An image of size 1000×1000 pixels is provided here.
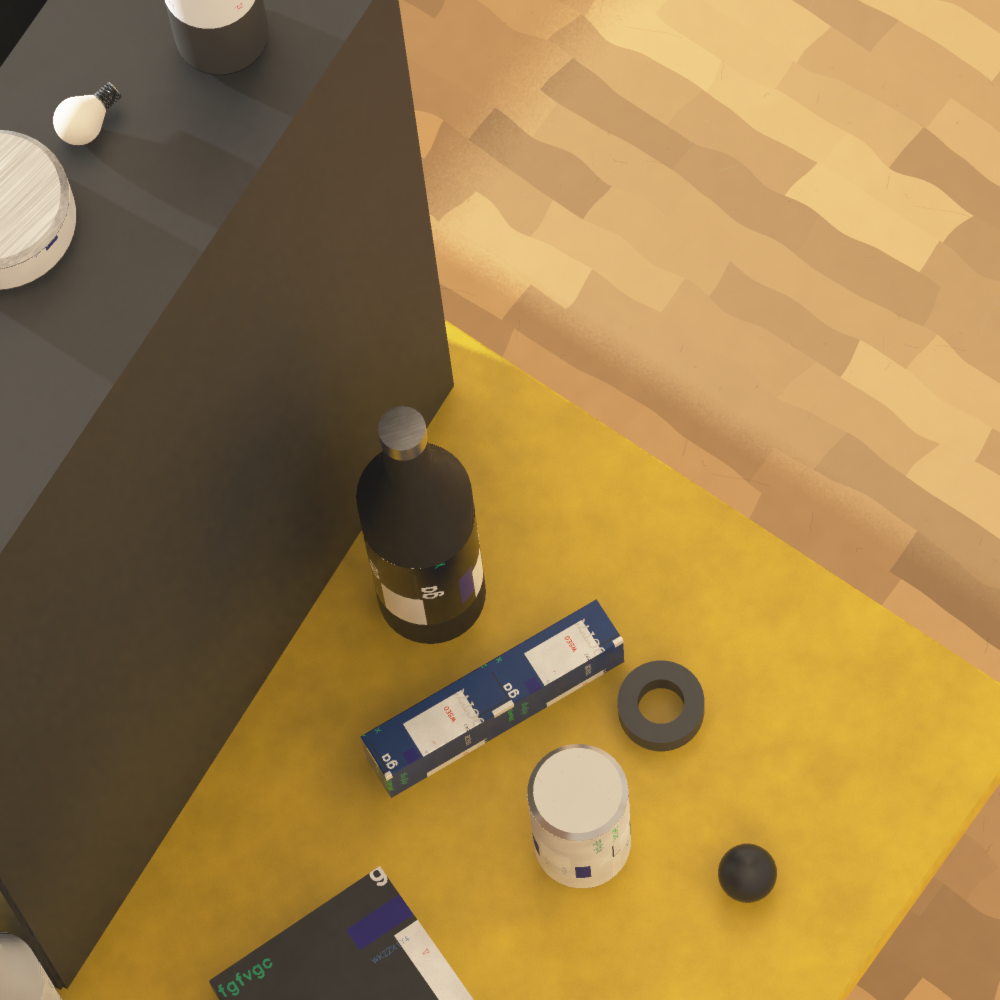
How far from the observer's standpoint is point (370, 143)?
2.323 m

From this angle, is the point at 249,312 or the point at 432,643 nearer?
the point at 249,312

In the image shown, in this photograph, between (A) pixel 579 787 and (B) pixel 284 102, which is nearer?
(B) pixel 284 102

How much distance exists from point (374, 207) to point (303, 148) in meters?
0.181

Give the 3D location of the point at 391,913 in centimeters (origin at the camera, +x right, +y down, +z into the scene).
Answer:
(-7.3, 27.7, 260.2)

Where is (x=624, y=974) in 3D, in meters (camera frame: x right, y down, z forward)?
(0.084, 0.318, 2.607)

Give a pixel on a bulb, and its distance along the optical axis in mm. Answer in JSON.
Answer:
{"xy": [84, 115], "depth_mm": 2152}

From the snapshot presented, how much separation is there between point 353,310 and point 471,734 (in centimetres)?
34.0

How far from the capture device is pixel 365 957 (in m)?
2.591

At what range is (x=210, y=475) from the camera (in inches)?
92.72

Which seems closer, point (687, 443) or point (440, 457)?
point (440, 457)

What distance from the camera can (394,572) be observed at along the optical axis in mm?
2576

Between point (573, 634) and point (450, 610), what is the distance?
0.280ft

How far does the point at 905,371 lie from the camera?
3.578 metres

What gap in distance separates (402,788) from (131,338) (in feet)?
2.009

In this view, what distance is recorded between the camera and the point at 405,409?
2.437m

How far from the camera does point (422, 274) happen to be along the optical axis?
8.395 feet

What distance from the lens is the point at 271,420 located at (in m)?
2.413
